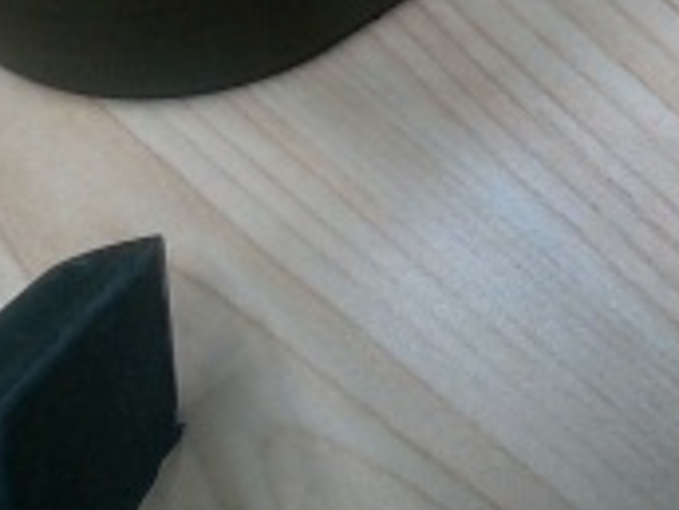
Measure how far pixel [542, 428] and pixel [136, 195] are from each other.
A: 115 mm
B: 214 mm
C: 62 mm
C
Which would the camera see as farther away: pixel [175, 235] or pixel [29, 421]?
A: pixel [29, 421]
B: pixel [175, 235]
B
What's the distance from my viewpoint to pixel [542, 428]?
A: 98 mm
B: 47 mm
C: 206 mm
A
Estimate the camera's range to pixel [503, 270].
A: 33 mm
B: 60 mm
C: 108 mm
C
Straight-line distance, pixel [144, 132] to pixel [503, 270]?
A: 26 mm
B: 54 mm
B
Find the depth of pixel [144, 132].
A: 51 mm
B: 79 mm
C: 124 mm
C
Give the depth of pixel [175, 444] relative to the camera.
A: 103 mm
B: 49 mm
A
